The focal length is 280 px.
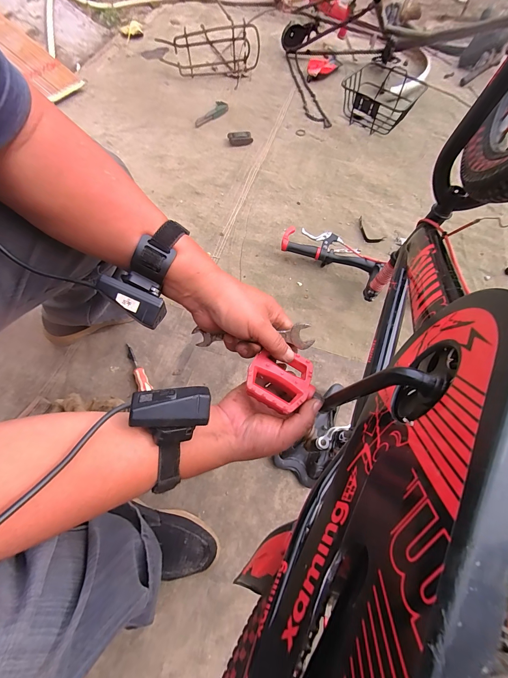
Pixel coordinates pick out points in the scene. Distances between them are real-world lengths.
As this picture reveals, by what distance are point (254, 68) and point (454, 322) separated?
153.3 cm

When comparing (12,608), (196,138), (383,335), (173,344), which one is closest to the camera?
(12,608)

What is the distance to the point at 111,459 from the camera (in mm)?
238

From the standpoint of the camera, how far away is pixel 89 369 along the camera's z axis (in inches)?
27.02

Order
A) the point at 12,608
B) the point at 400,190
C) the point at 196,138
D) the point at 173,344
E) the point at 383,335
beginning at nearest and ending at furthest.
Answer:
the point at 12,608
the point at 383,335
the point at 173,344
the point at 400,190
the point at 196,138

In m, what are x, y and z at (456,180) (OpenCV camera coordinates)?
(0.338, -0.265, 0.474)

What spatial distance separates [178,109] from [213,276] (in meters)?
1.19

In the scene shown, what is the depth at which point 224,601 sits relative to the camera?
0.53 meters

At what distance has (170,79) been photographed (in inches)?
46.44

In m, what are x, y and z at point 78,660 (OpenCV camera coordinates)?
(-0.140, 0.257, 0.227)

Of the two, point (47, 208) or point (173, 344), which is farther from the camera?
point (173, 344)

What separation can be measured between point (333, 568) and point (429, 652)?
3.35 inches

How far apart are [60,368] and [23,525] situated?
1.891 ft

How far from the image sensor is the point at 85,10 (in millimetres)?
1287

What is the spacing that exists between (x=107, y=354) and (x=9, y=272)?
0.41m

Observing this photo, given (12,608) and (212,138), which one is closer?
(12,608)

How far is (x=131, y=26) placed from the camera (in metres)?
1.30

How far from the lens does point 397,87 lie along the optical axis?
1.08m

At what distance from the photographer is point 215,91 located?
117.4 cm

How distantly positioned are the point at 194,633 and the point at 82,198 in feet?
2.31

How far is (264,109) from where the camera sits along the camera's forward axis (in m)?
1.14

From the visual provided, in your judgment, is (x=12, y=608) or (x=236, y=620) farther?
(x=236, y=620)

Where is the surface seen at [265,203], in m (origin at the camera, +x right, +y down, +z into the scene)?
(0.038, -0.447, 0.938)
